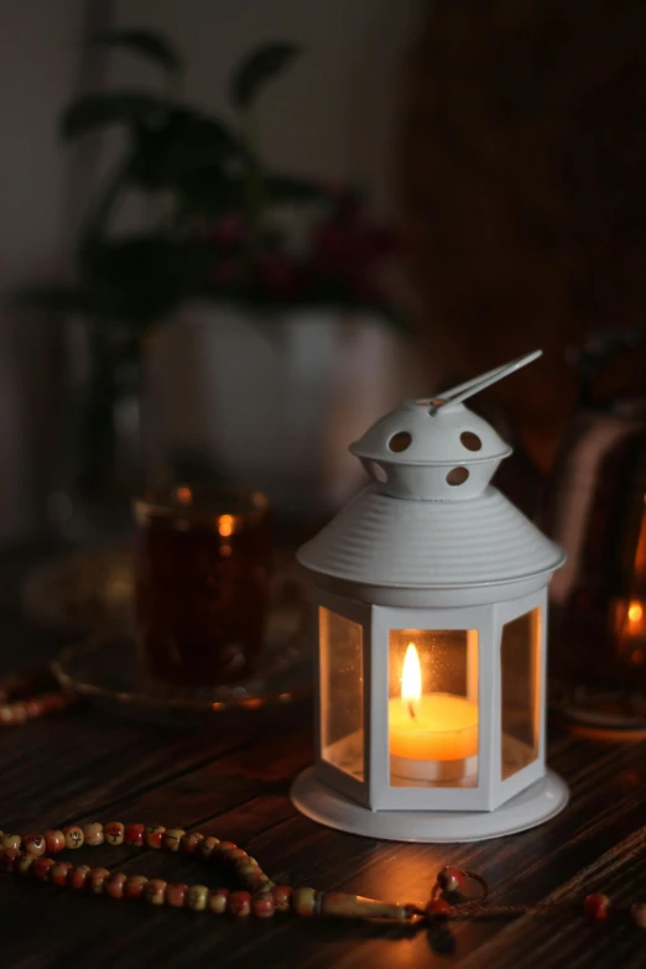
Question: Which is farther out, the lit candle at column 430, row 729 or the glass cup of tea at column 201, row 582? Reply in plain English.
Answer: From the camera's viewpoint, the farther of the lit candle at column 430, row 729 and the glass cup of tea at column 201, row 582 is the glass cup of tea.

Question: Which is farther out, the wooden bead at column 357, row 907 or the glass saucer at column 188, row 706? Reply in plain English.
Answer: From the camera's viewpoint, the farther of the wooden bead at column 357, row 907 and the glass saucer at column 188, row 706 is the glass saucer.

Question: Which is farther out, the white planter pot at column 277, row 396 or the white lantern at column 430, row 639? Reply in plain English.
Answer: From the camera's viewpoint, the farther of the white planter pot at column 277, row 396 and the white lantern at column 430, row 639 is the white planter pot.

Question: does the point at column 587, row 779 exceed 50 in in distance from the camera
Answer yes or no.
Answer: no

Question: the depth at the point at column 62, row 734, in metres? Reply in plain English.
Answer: The range from the camera to the point at column 62, row 734 is 0.687 m.

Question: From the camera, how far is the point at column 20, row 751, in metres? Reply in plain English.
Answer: From the viewpoint of this photo, the point at column 20, row 751 is 0.670 m away.

